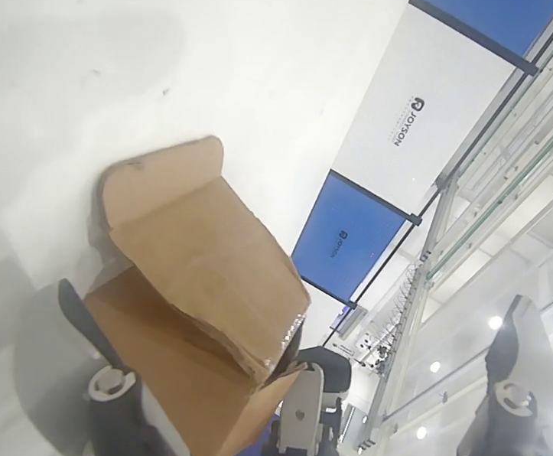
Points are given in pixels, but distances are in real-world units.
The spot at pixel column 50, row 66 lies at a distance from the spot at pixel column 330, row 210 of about 371.8cm.
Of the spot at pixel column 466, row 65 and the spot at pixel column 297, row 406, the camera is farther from the spot at pixel column 466, row 65.
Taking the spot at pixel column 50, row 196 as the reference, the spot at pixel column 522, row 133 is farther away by 487.7cm.
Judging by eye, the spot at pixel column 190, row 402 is 12.9cm from the camera.
